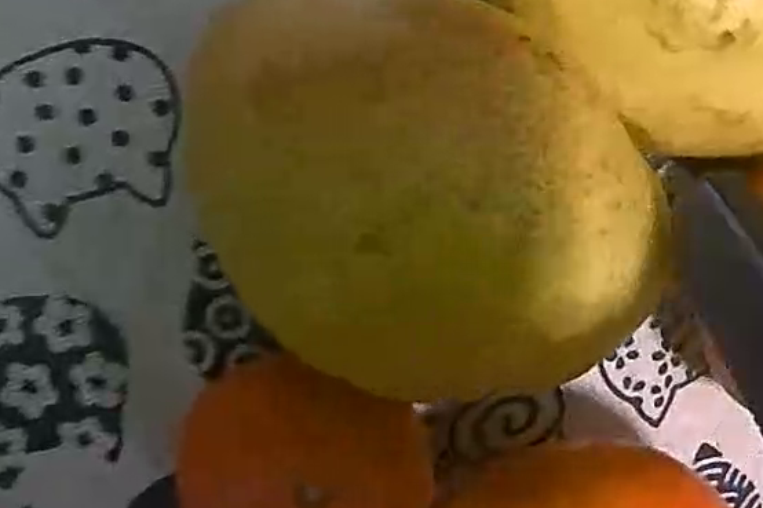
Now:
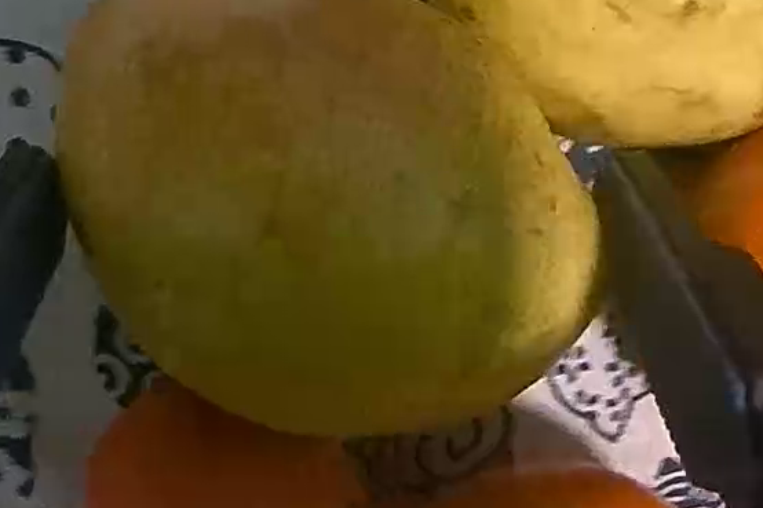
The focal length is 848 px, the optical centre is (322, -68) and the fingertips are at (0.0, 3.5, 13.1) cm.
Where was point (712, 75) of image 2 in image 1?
[747, 97]
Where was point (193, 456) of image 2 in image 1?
[277, 425]
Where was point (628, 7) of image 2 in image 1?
[669, 36]
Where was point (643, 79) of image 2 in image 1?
[683, 99]
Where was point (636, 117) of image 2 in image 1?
[677, 132]
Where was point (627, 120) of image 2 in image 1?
[668, 133]
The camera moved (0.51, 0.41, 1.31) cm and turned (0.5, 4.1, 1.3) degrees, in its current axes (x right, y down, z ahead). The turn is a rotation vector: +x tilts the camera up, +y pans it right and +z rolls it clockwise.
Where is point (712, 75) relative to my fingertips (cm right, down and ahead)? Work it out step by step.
Same point in image 1: (747, 97)
Lens distortion: too large to triangulate
Depth by eye: about 12.1 cm
Right of the camera: about 6.1 cm
Down from the camera: about 2.2 cm
Offset = (right, down, depth) - fingertips = (6.1, 2.2, 12.1) - (0.0, 3.5, 13.1) = (6.1, -1.3, -1.0) cm
Between the fingers? no
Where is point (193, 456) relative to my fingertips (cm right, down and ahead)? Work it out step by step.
Same point in image 1: (277, 425)
Lens distortion: too large to triangulate
Depth by eye: about 10.2 cm
Right of the camera: about -1.8 cm
Down from the camera: about 7.4 cm
Offset = (right, down, depth) - fingertips = (-1.8, 7.4, 10.2) - (0.0, 3.5, 13.1) = (-1.8, 3.9, -2.9) cm
Between the fingers? no
